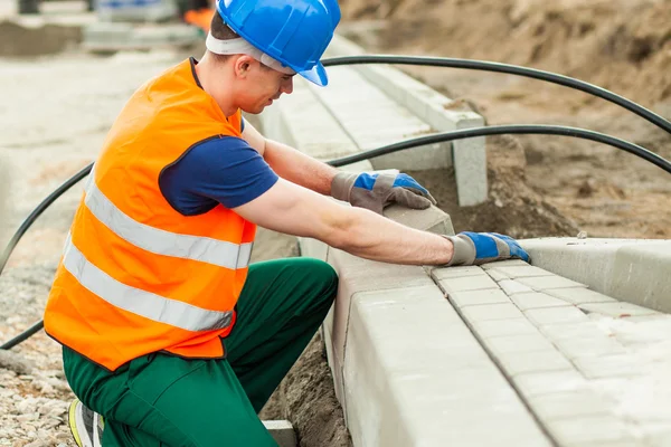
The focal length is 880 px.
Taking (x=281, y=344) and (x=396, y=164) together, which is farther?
(x=396, y=164)

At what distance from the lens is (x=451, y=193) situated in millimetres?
5344

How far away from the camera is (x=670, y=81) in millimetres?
9344

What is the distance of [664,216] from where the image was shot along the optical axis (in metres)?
6.20

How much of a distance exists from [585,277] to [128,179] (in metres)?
1.77

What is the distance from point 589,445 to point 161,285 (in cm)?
151

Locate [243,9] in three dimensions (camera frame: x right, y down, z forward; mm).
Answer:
(-302, -701, 2877)

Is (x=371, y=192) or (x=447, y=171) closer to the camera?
(x=371, y=192)

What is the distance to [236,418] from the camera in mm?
2887

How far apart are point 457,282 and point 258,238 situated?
2950 millimetres

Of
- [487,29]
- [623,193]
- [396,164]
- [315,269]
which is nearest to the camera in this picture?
[315,269]

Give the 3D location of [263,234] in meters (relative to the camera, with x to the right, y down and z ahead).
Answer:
(-0.49, 0.07, 6.01)

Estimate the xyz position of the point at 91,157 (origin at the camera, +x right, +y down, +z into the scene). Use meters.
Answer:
(-2.66, -0.72, 9.55)

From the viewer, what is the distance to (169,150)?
281 cm

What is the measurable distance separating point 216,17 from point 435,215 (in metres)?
1.29

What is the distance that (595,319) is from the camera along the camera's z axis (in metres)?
2.87

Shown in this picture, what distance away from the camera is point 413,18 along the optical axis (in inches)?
760

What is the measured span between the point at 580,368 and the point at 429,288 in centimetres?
79

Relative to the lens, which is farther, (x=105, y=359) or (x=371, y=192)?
(x=371, y=192)

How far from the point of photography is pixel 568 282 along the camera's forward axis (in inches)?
129

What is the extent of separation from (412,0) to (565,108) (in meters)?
11.1

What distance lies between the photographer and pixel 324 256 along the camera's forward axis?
4.05 m

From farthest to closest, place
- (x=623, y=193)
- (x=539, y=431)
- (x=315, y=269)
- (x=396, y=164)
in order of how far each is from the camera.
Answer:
1. (x=623, y=193)
2. (x=396, y=164)
3. (x=315, y=269)
4. (x=539, y=431)
